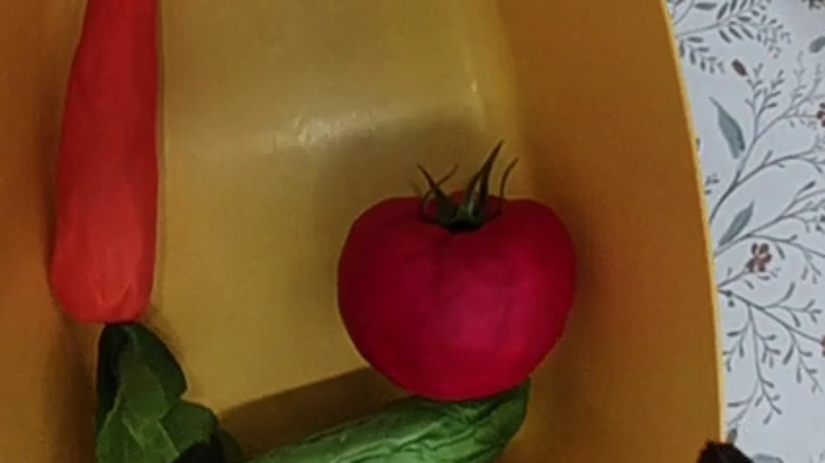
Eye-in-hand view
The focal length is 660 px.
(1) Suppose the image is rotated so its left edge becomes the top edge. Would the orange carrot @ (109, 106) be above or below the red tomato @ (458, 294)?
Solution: above
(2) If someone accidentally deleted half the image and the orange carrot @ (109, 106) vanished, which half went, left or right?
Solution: left
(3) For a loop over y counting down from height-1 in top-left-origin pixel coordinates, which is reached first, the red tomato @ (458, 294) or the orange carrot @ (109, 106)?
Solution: the red tomato
